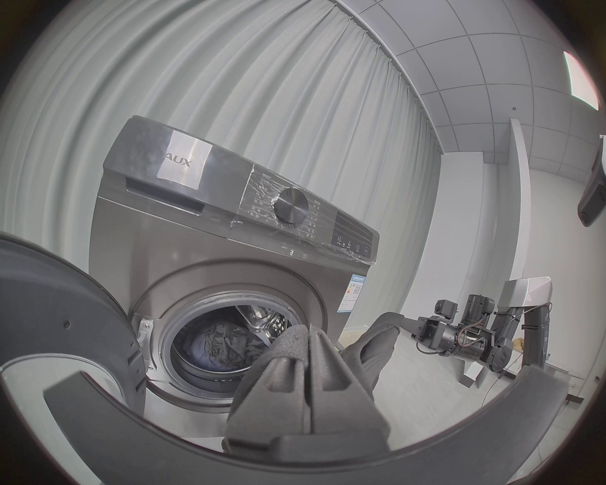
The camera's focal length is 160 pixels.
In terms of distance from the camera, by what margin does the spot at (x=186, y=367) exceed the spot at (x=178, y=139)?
by 122 mm
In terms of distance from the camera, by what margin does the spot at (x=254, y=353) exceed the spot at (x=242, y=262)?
by 199 mm
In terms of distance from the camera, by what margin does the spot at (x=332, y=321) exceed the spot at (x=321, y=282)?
by 56 mm
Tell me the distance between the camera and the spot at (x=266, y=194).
Maybe 248 mm.
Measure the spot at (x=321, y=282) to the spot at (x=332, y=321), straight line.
Estimated: 142 mm.
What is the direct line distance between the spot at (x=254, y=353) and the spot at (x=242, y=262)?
Roughly 389 mm in a straight line.
